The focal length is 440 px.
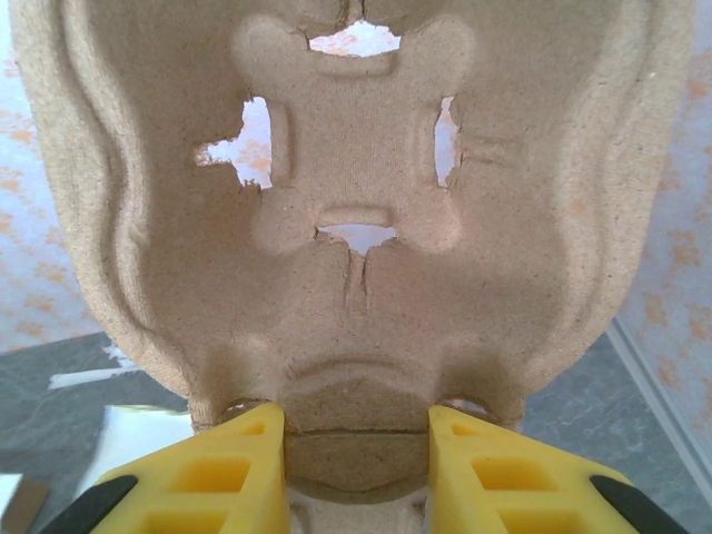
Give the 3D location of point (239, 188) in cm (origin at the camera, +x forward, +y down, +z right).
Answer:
(10.3, -1.8, -2.9)

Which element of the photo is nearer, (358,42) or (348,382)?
(348,382)

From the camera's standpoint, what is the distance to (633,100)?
2.70 inches

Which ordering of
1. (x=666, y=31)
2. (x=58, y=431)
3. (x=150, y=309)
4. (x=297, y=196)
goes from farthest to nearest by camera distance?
(x=58, y=431)
(x=297, y=196)
(x=150, y=309)
(x=666, y=31)

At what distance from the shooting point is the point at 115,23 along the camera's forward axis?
0.071m

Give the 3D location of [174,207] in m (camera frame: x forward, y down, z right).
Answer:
(0.086, -0.011, -0.037)

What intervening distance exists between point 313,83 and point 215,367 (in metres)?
0.067

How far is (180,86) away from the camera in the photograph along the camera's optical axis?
0.084 meters

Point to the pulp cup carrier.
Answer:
[356,223]

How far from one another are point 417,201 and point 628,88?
0.168 ft

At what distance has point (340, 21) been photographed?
91 mm

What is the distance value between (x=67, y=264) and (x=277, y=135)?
800 millimetres

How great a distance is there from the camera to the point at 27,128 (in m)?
0.572

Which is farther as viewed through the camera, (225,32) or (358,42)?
(358,42)

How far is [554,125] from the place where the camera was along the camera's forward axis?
0.256 ft

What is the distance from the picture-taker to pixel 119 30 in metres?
0.071

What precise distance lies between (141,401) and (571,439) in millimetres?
662

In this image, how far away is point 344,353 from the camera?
89 mm
